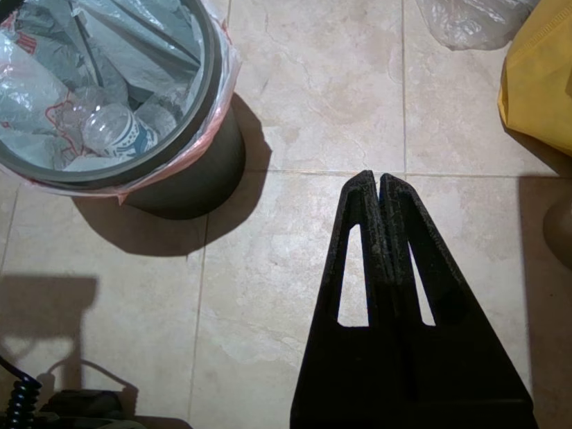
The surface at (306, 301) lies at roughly 0.668 m from the camera.
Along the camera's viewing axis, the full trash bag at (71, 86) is 0.550 m out.
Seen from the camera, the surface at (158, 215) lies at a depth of 0.702 m.
